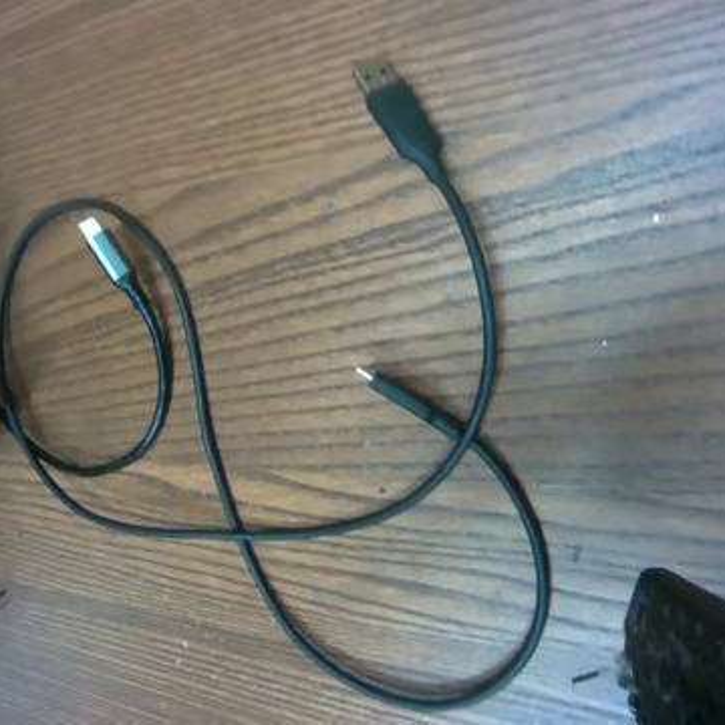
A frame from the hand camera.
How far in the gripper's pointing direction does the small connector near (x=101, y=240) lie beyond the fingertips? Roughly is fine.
21 centimetres.
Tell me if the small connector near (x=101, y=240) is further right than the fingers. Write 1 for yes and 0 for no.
0
